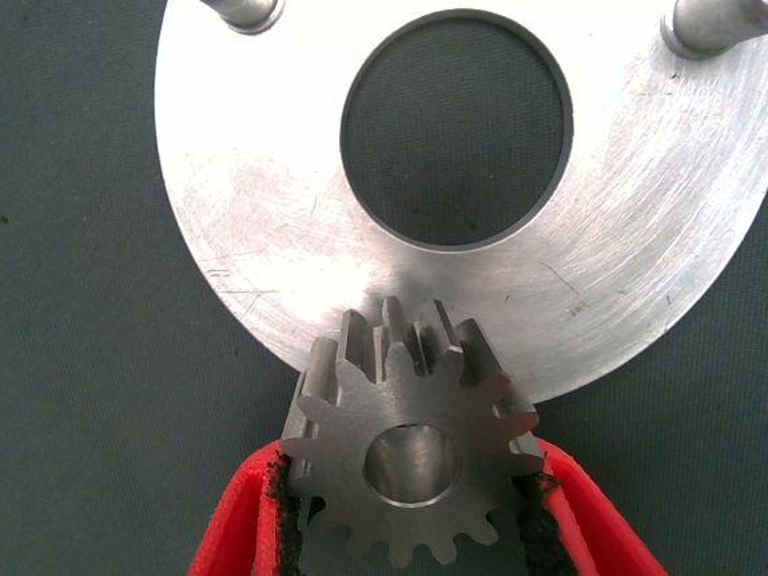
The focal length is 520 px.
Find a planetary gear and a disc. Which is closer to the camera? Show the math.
Planetary gear: pixel (410, 447), depth ≈ 9.1 cm
Disc: pixel (261, 202), depth ≈ 12.3 cm
Compare the depths: 9.1 < 12.3
Closer: planetary gear
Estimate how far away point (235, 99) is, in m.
0.12
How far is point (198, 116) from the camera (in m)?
0.12
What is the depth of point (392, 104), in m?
0.12
